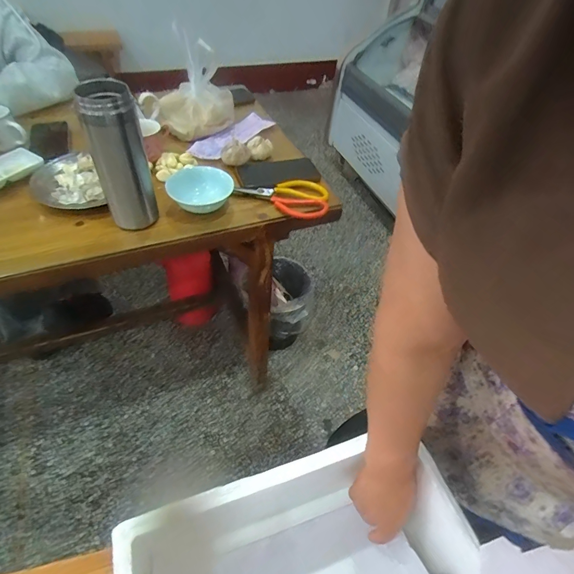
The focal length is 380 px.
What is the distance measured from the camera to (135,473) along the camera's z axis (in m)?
1.06

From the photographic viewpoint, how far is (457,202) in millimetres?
202

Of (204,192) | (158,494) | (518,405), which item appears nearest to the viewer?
(518,405)

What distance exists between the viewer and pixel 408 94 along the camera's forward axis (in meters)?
1.98

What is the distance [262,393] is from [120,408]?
0.45 meters

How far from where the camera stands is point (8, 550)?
0.92 meters

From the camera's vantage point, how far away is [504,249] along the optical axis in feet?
0.64

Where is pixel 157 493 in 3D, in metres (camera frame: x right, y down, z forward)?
(-0.356, 0.566, 1.032)

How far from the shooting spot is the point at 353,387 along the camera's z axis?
4.219 feet

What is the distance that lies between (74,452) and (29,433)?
15.8cm

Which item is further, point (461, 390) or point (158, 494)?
point (158, 494)

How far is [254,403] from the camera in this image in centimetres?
121.7

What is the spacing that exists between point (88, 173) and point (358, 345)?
1.04 m

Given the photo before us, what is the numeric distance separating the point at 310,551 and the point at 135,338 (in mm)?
991

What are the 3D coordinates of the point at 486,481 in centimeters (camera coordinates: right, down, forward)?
(26.3, 25.6, 49.7)

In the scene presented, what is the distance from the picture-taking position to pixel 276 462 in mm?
1107

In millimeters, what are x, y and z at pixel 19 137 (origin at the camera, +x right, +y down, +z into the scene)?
(-525, -293, 740)

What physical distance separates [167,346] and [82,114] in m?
0.96

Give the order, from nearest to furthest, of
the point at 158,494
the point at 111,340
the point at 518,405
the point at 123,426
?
the point at 518,405 → the point at 158,494 → the point at 123,426 → the point at 111,340

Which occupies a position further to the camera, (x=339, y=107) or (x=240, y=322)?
(x=339, y=107)

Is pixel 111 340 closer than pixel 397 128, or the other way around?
pixel 111 340

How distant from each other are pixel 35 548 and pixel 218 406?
1.815 ft

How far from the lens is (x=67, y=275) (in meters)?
0.59
